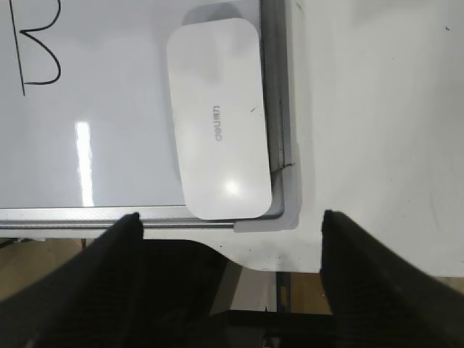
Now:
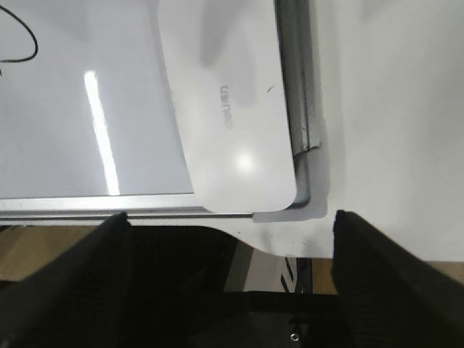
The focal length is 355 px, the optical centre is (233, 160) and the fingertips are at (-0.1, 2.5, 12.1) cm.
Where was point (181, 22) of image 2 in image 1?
[185, 53]
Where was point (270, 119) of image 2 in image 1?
[252, 134]
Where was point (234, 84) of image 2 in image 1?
[224, 103]
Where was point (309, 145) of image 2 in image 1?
[284, 163]
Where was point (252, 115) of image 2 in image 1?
[238, 130]
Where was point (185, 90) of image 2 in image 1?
[183, 109]
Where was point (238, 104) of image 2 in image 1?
[228, 121]
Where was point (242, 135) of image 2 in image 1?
[229, 147]
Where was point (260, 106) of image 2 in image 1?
[245, 123]
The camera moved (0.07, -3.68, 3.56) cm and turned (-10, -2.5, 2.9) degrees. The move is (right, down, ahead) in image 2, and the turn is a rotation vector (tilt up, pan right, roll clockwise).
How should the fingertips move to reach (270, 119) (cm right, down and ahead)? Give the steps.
In image 1: (252, 134)
Lens distortion: small
Corrected for the turn = (252, 134) rotated by (10, 2.5, -2.9) degrees = (265, 69)
Disparity in y = 69 - 119 = -50 px
Pixels from centre = 69 - 160 = -91 px
Depth = (focal length × move down - pixels from centre × move ahead) / disparity = (355 × (-3.68) - (-91) × 3.56) / (-50) = (-1306.4 - (-323.96)) / (-50) = -982.44 / (-50) = 19.6 cm
Right of the camera = (x - centre x) × depth / focal length = (270 - 233) × 19.6 / 355 = 2.0 cm
Down from the camera = (y - centre y) × depth / focal length = (119 - 160) × 19.6 / 355 = -2.3 cm
From the fingertips = (right, down, depth) - fingertips = (2.0, -2.3, 19.6) - (-0.1, 2.5, 12.1) = (2.1, -4.8, 7.5) cm
Is that point where the fingertips would close? no
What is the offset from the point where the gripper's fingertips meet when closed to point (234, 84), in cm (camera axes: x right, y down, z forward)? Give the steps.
In image 1: (224, 103)
Lens distortion: small
Corrected for the turn = (224, 103) rotated by (10, 2.5, -2.9) degrees = (235, 37)
Disparity in y = 37 - 84 = -47 px
Pixels from centre = 37 - 160 = -123 px
Depth = (focal length × move down - pixels from centre × move ahead) / disparity = (355 × (-3.68) - (-123) × 3.56) / (-47) = (-1306.4 - (-437.88)) / (-47) = -868.52 / (-47) = 18.5 cm
Right of the camera = (x - centre x) × depth / focal length = (234 - 233) × 18.5 / 355 = 0.1 cm
Down from the camera = (y - centre y) × depth / focal length = (84 - 160) × 18.5 / 355 = -4.0 cm
From the fingertips = (right, down, depth) - fingertips = (0.1, -4.0, 18.5) - (-0.1, 2.5, 12.1) = (0.2, -6.5, 6.4) cm
Is that point where the fingertips would close? no
